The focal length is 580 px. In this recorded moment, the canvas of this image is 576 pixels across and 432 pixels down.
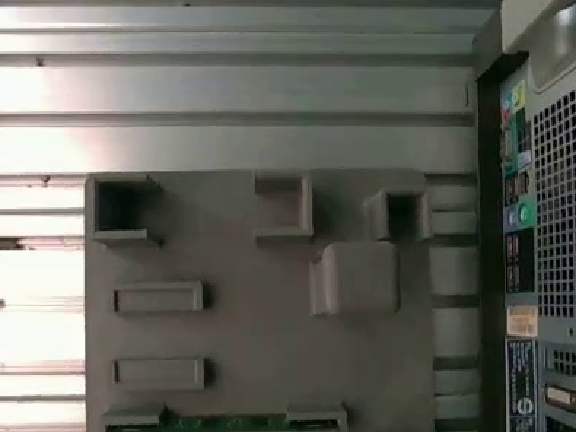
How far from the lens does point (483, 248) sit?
1.187ft

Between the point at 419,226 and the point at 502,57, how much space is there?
0.351ft

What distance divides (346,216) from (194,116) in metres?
0.118

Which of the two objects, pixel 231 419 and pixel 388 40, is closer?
pixel 231 419

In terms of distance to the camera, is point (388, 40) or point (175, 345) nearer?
point (175, 345)

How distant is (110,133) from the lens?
0.375m

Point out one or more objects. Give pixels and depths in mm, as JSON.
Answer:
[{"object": "grey fixture plate", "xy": [245, 340], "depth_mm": 353}]

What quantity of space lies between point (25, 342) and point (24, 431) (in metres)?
0.057

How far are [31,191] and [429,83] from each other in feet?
0.876

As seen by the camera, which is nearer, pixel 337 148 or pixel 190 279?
pixel 190 279

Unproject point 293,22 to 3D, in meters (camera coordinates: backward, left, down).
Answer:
(-0.392, -0.003, -0.125)

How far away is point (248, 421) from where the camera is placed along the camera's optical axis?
0.340 m

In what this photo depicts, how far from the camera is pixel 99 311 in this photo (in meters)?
0.351

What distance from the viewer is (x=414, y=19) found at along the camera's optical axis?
1.299 ft

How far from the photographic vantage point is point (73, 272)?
36.1cm

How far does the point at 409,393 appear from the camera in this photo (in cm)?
35.6

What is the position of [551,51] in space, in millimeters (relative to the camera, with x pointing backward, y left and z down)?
(-316, -138, -85)

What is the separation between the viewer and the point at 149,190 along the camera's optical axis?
1.175 feet
